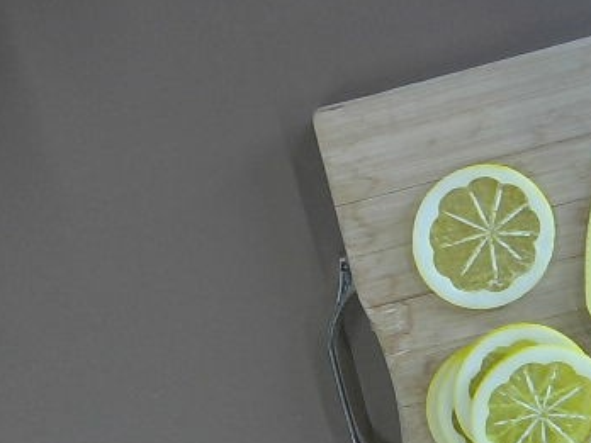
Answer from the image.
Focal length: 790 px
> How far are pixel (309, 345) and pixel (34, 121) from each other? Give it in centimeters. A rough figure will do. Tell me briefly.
Straight-line distance, pixel (309, 345) to pixel (34, 121): 15 cm.
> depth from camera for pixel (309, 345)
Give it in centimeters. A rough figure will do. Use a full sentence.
From the viewpoint of this photo, pixel (309, 345) is 34 cm away.
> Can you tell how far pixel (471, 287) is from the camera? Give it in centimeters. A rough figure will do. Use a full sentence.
From where the picture was taken, pixel (471, 287) is about 31 cm away.
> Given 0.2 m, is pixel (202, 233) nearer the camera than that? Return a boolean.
false
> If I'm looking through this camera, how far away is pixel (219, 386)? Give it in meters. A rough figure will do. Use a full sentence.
Looking through the camera, pixel (219, 386) is about 0.34 m away.
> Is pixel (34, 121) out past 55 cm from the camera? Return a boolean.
false
